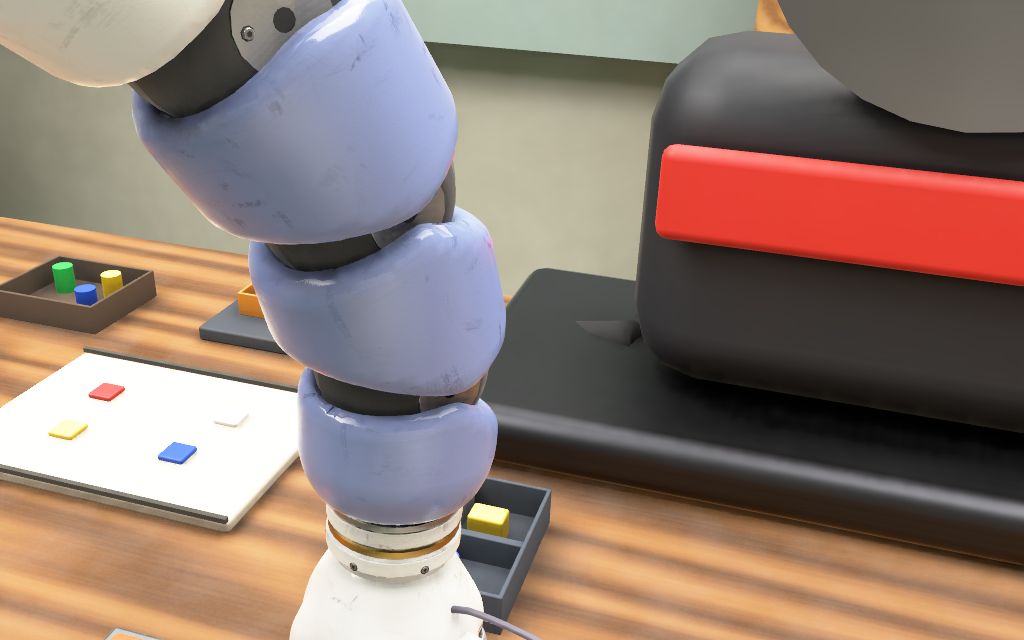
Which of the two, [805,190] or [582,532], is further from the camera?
[582,532]

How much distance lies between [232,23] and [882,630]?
54.7 centimetres

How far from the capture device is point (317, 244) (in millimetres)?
325

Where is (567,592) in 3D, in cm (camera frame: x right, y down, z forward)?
(3.7, 18.0, 63.8)

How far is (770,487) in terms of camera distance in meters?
0.697

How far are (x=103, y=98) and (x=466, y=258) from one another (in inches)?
93.43

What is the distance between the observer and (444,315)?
0.342 meters

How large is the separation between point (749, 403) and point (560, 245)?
147.2 cm

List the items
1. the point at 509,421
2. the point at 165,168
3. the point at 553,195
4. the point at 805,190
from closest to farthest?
1. the point at 165,168
2. the point at 805,190
3. the point at 509,421
4. the point at 553,195

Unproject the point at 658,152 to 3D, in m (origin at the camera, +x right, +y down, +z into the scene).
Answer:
(0.109, -0.125, 0.717)

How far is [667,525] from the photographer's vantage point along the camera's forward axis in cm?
70.6

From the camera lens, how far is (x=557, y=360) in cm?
82.6

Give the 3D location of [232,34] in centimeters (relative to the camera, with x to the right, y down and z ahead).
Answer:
(-7.7, -7.9, 26.6)

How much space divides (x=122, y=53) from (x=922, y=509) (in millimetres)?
605

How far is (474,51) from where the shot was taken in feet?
6.870

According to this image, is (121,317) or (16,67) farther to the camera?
(16,67)

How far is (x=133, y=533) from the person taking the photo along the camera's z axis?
0.678 m

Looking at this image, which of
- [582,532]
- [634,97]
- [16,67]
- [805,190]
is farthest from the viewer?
[16,67]

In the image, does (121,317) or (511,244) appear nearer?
(121,317)

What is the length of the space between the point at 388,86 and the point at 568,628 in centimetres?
41.8

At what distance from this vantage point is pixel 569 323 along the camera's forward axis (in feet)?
2.930

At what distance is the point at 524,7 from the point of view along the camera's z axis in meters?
1.904

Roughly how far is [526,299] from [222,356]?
29.6cm
